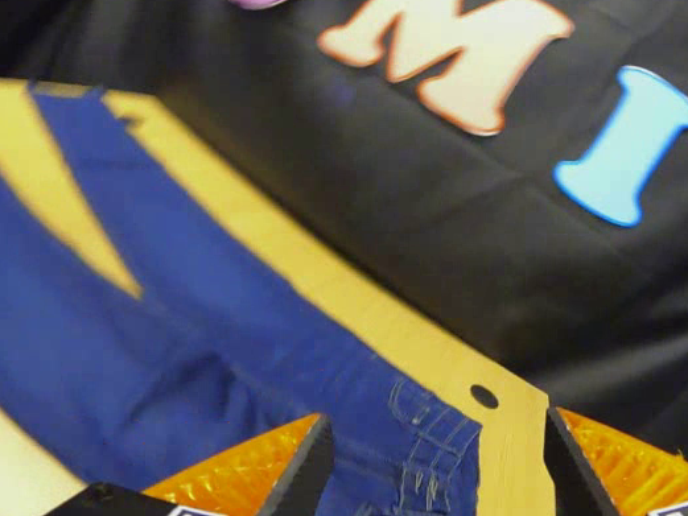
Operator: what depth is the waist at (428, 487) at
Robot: Along the camera's viewing axis, the waist at (428, 487) is 40.2 centimetres out.
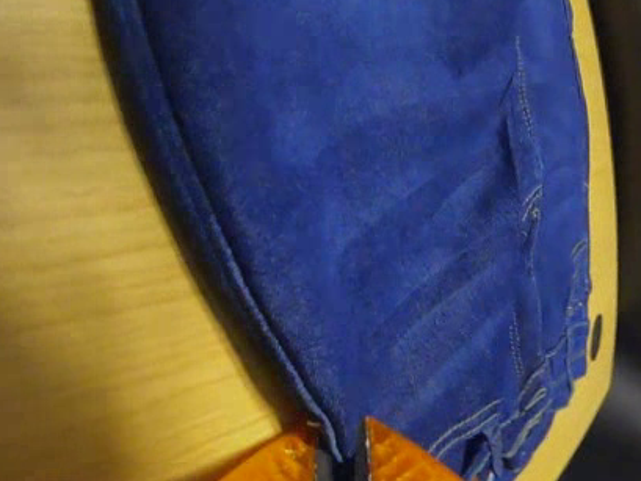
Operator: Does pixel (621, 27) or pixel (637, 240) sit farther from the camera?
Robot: Of pixel (621, 27) and pixel (637, 240), the more distant from the viewpoint is pixel (637, 240).
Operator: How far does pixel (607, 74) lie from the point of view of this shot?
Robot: From the viewpoint of this photo, pixel (607, 74) is 51.6 centimetres away.
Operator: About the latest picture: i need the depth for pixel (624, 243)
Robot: The camera's distance to pixel (624, 243) comes out to 56.6 centimetres.
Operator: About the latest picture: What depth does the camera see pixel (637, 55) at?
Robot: The estimated depth of pixel (637, 55) from the camera is 47.8 centimetres.
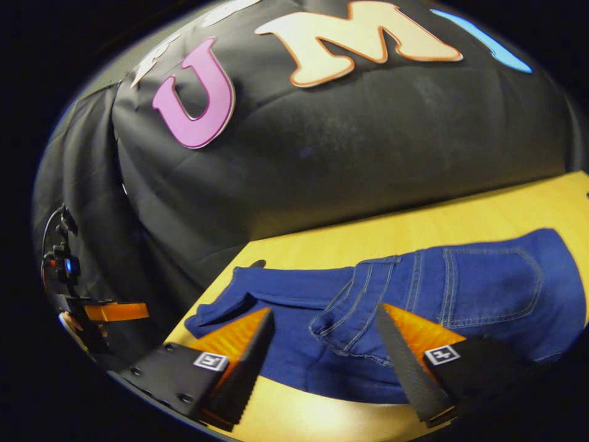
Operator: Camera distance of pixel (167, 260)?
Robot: In this image, the depth of pixel (167, 260) is roughly 81.1 centimetres.
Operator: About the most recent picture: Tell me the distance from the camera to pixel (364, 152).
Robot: The camera sees pixel (364, 152) at a depth of 33.3 centimetres.
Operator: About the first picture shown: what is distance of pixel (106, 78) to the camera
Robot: Measured from the camera, pixel (106, 78) is 72.0 centimetres away.
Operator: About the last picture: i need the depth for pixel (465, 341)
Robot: Pixel (465, 341) lies at roughly 4.7 centimetres from the camera.
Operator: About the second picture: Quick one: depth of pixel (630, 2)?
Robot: The camera sees pixel (630, 2) at a depth of 45.3 centimetres.
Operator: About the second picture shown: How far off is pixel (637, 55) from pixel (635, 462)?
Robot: Taking depth into account, pixel (635, 462) and pixel (637, 55) are 68.0 centimetres apart.
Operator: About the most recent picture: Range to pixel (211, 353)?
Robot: The depth of pixel (211, 353) is 7.1 centimetres.
